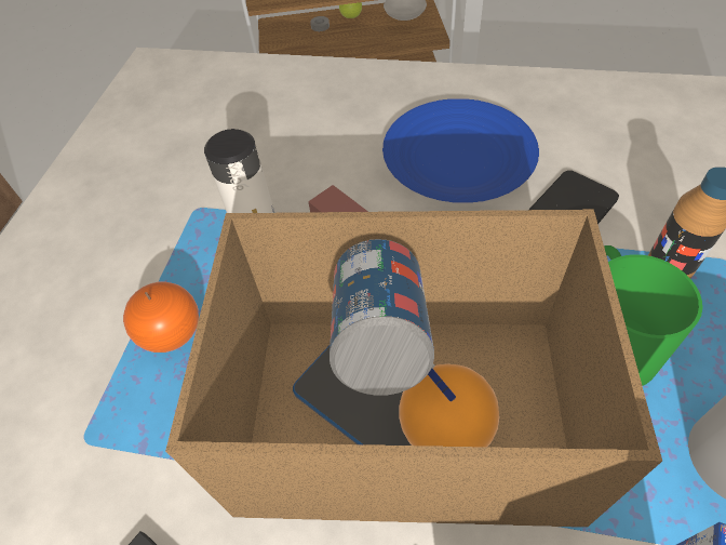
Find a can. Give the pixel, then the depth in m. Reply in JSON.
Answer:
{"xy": [238, 172], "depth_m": 0.576}

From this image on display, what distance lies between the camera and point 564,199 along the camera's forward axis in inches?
26.37

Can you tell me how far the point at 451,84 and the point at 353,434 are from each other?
0.55m

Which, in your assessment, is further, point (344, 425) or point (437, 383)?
point (344, 425)

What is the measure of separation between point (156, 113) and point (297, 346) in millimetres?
472

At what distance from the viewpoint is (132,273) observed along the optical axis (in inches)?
25.82

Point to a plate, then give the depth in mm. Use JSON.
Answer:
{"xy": [460, 150], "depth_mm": 739}

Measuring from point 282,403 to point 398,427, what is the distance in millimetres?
115

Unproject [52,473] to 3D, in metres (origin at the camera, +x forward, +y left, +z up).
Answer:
(0.520, 0.288, -0.186)

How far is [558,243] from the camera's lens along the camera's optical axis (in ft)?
1.55

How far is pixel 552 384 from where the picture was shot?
536 mm

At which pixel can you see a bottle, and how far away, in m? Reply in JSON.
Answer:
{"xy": [698, 221], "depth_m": 0.528}

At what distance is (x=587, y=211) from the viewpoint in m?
0.44

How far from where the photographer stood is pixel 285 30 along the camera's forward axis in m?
1.87

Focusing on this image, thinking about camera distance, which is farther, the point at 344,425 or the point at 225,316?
the point at 344,425

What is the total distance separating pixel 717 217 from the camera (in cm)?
52.1

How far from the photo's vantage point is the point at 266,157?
76.2 centimetres

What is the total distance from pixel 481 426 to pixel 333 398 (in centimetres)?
15.4

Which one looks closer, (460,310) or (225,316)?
(225,316)

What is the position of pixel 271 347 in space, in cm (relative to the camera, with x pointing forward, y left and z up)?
(58.0, 9.5, -7.8)
